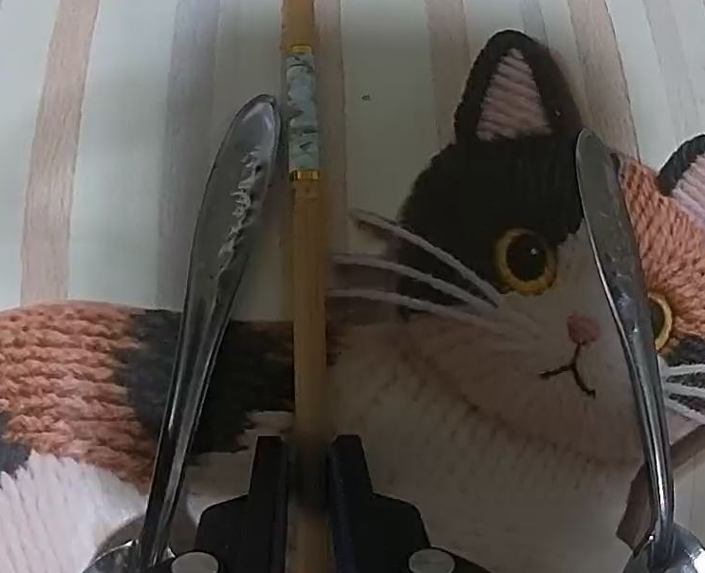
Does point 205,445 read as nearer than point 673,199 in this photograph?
Yes

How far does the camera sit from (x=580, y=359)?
5.40 inches

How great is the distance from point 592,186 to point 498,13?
0.054 meters

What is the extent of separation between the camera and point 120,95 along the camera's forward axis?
135 millimetres

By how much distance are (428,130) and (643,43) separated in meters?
0.081

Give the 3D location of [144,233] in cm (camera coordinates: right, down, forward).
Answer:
(-4.9, -1.3, 13.1)

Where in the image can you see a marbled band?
(302,116)

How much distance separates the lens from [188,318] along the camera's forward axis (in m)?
0.129

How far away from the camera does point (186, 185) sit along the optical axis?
13.3 centimetres

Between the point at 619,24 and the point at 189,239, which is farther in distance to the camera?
the point at 619,24

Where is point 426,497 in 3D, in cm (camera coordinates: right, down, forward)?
(1.8, 4.9, 12.9)

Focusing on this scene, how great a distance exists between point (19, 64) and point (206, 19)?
0.054 m

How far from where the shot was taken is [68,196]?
0.427ft

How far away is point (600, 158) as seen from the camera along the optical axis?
14.4cm

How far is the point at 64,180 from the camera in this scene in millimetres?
131

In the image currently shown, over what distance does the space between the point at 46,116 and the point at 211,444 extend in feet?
0.308

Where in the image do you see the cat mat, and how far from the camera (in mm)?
[66, 415], 123 mm

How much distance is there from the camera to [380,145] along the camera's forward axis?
0.456 ft
